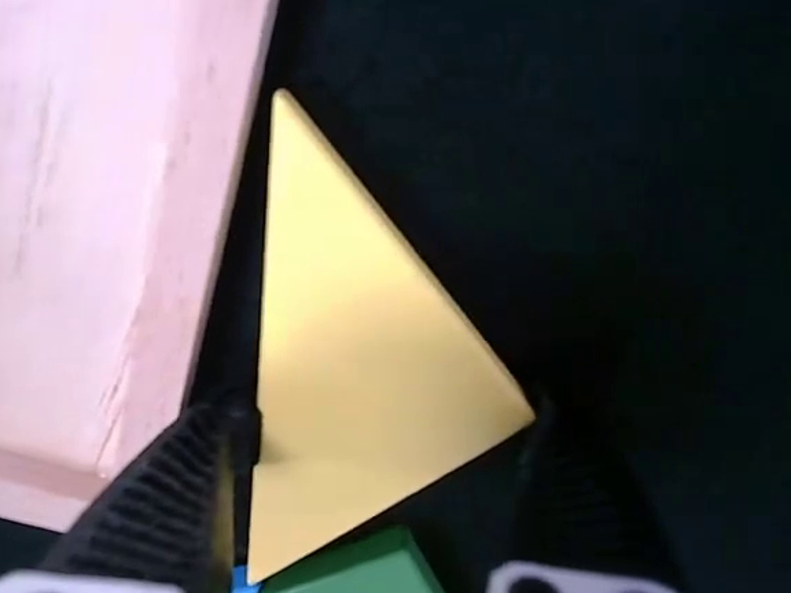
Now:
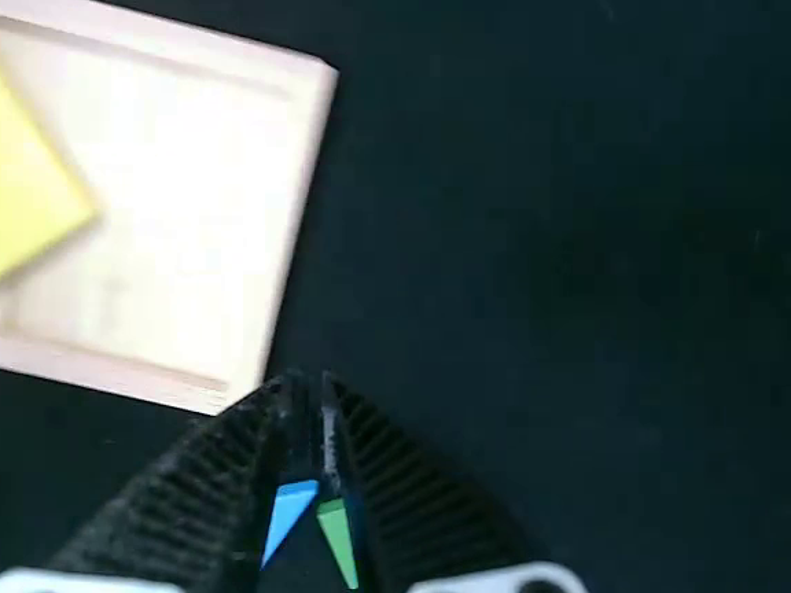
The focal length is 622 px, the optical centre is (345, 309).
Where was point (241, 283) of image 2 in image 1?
[71, 264]
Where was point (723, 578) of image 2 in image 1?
out of view
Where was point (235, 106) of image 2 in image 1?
out of view
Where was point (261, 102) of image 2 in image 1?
out of view
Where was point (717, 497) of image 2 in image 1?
out of view
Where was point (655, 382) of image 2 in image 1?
out of view
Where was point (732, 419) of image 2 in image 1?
out of view
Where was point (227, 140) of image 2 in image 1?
out of view
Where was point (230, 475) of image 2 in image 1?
on the gripper
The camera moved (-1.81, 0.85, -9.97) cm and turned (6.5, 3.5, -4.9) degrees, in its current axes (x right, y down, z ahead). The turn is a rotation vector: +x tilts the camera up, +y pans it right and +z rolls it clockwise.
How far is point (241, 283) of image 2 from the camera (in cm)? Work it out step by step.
Match in image 1: (71, 264)
Lens distortion: small
Corrected for the turn = (71, 264) rotated by (-6.5, -3.5, 4.9) degrees = (28, 309)
Parallax in x = 28 - 241 = -213 px
Pixels from centre = 28 - 345 = -317 px
Depth = (focal length × move right - pixels from centre × move ahead) / parallax = (622 × (-1.81) - (-317) × (-9.97)) / (-213) = (-1125.82 - 3160.49) / (-213) = -4286.31 / (-213) = 20.1 cm
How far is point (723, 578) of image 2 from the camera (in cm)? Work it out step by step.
Match in image 1: out of view, so can't triangulate
Depth by eye ≈ 24.1 cm
